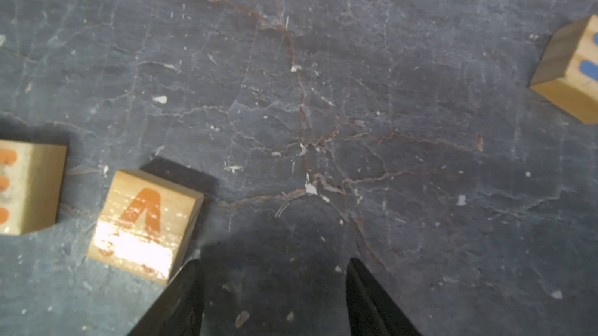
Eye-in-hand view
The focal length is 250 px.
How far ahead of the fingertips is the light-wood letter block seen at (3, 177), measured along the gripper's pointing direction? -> 0.8cm
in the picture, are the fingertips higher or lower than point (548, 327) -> higher
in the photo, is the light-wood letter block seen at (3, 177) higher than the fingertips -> yes
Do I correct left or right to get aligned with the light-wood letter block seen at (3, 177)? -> left
